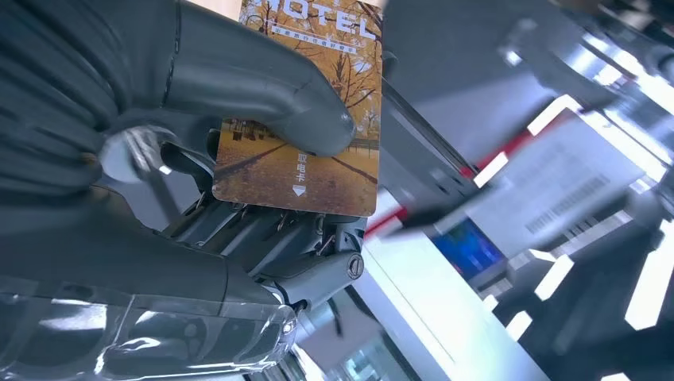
closer to camera: the spot at pixel (x=385, y=144) or the spot at pixel (x=389, y=25)? Format: JSON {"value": "spot at pixel (x=385, y=144)"}
Any idea how far the spot at pixel (x=385, y=144) is from the spot at pixel (x=389, y=25) in feet? A rough figure will do. Format: JSON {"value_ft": 3}
